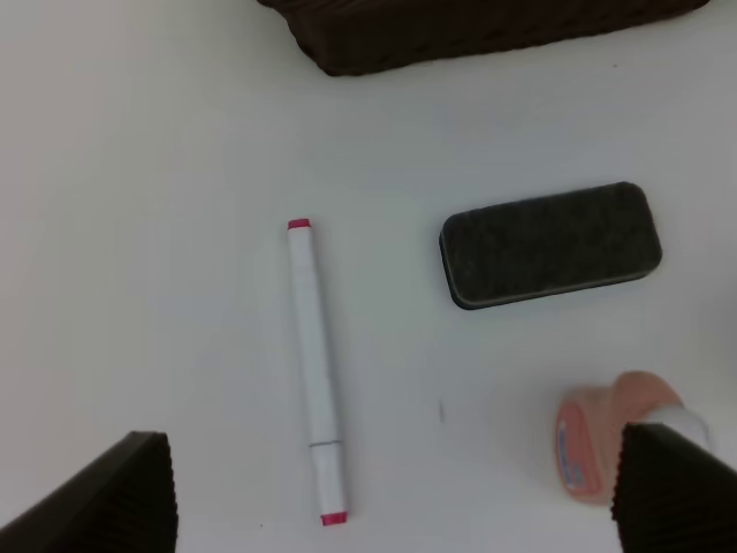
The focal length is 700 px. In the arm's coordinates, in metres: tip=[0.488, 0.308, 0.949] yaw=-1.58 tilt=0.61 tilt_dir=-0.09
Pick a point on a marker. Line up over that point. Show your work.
Marker: at (313, 369)
Going straight down, the gripper lands at: (356, 436)
Offset right in the picture ≈ -0.021 m
Offset up in the picture ≈ 0.033 m
Picture right, in the arm's axes = (cos(yaw), sin(yaw)) = (cos(-1.58), sin(-1.58)) = (-0.009, -1.000)
Picture up, in the arm's axes = (-sin(yaw), cos(yaw)) = (1.000, -0.009)
Move = offset right · picture right + offset up · picture up = -0.021 · (-0.009, -1.000) + 0.033 · (1.000, -0.009) = (0.033, 0.021) m
New position = tip + move = (0.488, 0.308) + (0.033, 0.021) = (0.521, 0.329) m
Distance to move = √(0.033² + 0.021²) = 0.039 m
Lined up to begin with (within 0.02 m)? 0.039 ≥ 0.02, so no
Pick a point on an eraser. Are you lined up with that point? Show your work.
Eraser: at (552, 244)
Going straight down, the gripper lands at: (356, 436)
Offset right in the picture ≈ 0.100 m
Offset up in the picture ≈ 0.095 m
Picture right, in the arm's axes = (cos(yaw), sin(yaw)) = (cos(-1.58), sin(-1.58)) = (-0.009, -1.000)
Picture up, in the arm's axes = (-sin(yaw), cos(yaw)) = (1.000, -0.009)
Move = offset right · picture right + offset up · picture up = 0.100 · (-0.009, -1.000) + 0.095 · (1.000, -0.009) = (0.094, -0.101) m
New position = tip + move = (0.488, 0.308) + (0.094, -0.101) = (0.582, 0.207) m
Distance to move = √(0.094² + (-0.101)²) = 0.138 m
Lined up (within 0.02 m)? 0.138 ≥ 0.02, so no
